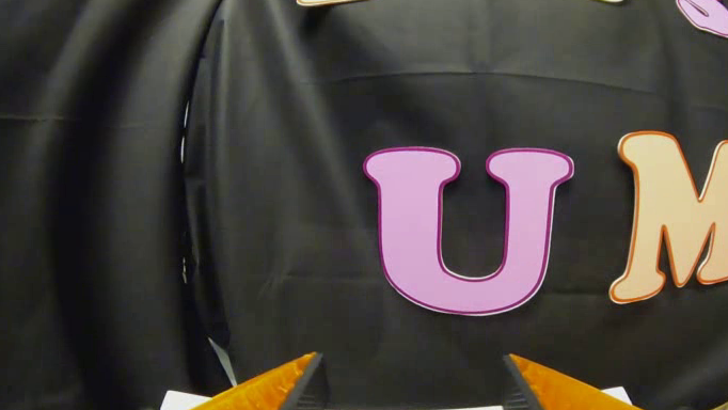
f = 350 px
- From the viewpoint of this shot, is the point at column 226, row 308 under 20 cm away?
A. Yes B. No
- B
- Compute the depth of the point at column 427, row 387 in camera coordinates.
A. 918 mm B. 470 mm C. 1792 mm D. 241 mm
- B
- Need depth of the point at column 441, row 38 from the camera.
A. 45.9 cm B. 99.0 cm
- A
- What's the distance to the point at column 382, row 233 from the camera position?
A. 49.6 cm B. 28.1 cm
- A
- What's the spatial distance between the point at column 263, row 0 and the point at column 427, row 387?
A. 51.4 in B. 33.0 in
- B
